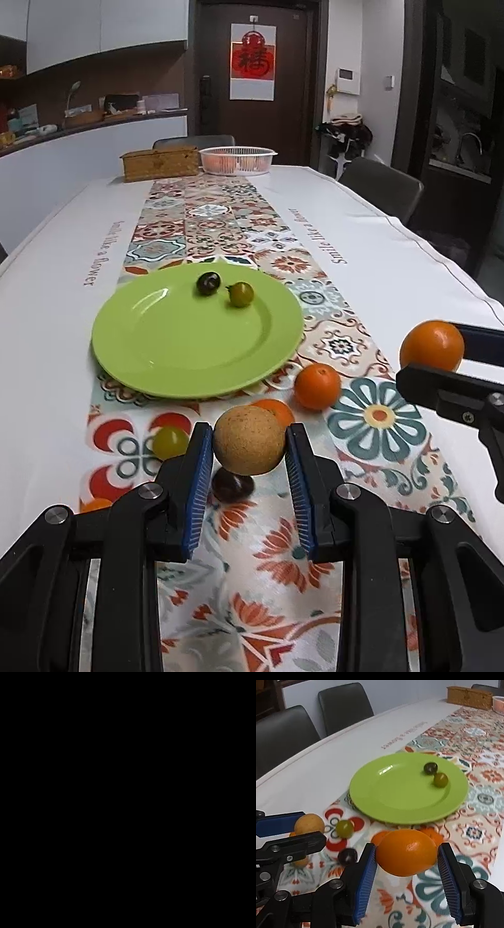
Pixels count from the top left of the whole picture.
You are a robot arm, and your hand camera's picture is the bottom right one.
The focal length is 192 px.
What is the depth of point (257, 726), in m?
0.665
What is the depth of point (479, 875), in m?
0.223
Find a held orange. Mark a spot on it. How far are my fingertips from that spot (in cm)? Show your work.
Where the fingertips would meet: pixel (409, 848), depth: about 12.9 cm
Held orange: pixel (407, 852), depth: about 10.6 cm
Forward = object depth - fingertip depth = 10.6 - 12.9 = -2.3 cm
Right of the fingertips: about -0.1 cm
Down from the fingertips: about -0.4 cm
Straight-line distance = sqrt(forward^2 + right^2 + down^2) = sqrt((-2.3)^2 + (-0.1)^2 + (-0.4)^2) = 2.3 cm
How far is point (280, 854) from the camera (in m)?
0.102
